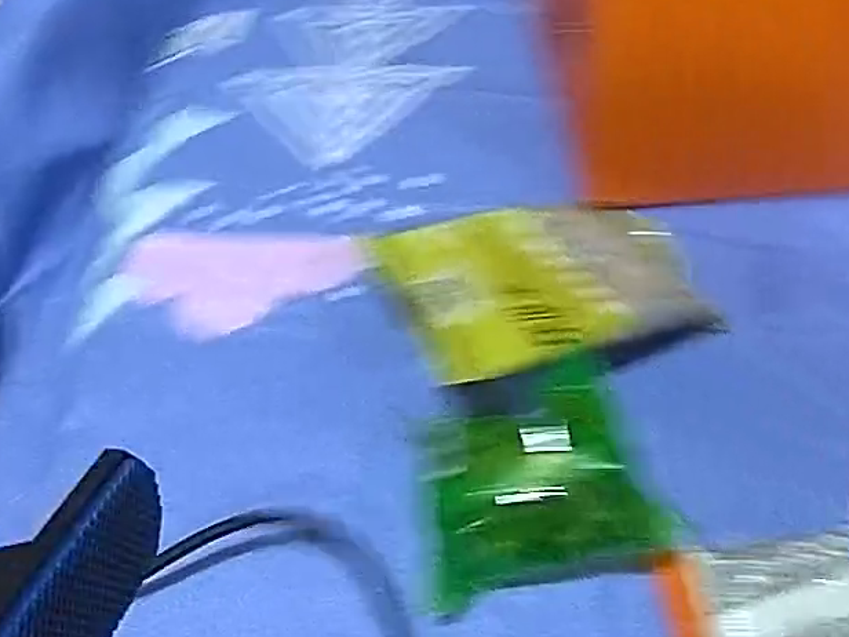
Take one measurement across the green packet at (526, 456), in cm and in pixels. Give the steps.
Actual size ≈ 5.4 cm
Opposite edges: (506, 383), (559, 577)
Size in the image = √((559 − 506)² + (577 − 383)²) = 201 px
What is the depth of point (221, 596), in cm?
20.5
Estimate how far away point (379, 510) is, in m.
0.23
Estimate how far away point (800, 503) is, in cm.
22.7
